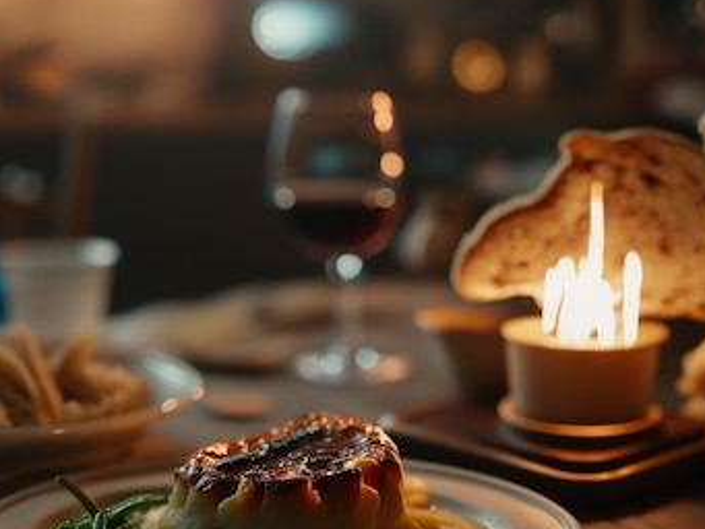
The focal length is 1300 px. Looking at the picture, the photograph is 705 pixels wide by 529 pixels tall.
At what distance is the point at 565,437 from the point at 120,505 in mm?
381

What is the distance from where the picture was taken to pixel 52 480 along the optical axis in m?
0.98

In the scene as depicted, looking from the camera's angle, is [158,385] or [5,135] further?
[5,135]

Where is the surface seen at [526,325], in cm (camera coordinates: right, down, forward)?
(15, 5, 116)

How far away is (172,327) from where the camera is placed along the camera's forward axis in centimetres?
181

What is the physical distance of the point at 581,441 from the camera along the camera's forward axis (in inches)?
42.2

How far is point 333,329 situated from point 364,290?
0.30 meters

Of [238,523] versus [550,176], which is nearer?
[238,523]

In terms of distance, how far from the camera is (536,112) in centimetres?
404

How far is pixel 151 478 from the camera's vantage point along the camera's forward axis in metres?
0.99

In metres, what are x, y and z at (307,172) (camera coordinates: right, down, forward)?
(-0.06, -0.12, 1.65)

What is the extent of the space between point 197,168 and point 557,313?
9.53 feet

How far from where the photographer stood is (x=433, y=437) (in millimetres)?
1135

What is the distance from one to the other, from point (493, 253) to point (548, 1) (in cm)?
321

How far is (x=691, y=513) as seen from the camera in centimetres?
103

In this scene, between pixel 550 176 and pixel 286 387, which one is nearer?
pixel 550 176

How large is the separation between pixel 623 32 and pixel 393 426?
3.41m

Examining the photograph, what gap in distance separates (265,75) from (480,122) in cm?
68

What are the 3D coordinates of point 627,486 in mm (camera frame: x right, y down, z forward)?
(218, 177, 1042)

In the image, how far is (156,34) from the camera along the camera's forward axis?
3.85 metres

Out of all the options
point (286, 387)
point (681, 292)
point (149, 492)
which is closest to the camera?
point (149, 492)

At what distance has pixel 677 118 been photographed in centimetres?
373

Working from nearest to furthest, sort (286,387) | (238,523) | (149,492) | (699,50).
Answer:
1. (238,523)
2. (149,492)
3. (286,387)
4. (699,50)
